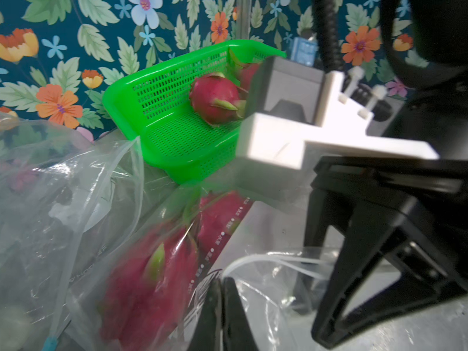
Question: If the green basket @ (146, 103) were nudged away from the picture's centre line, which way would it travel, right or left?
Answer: Left

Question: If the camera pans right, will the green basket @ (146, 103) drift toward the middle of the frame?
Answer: No

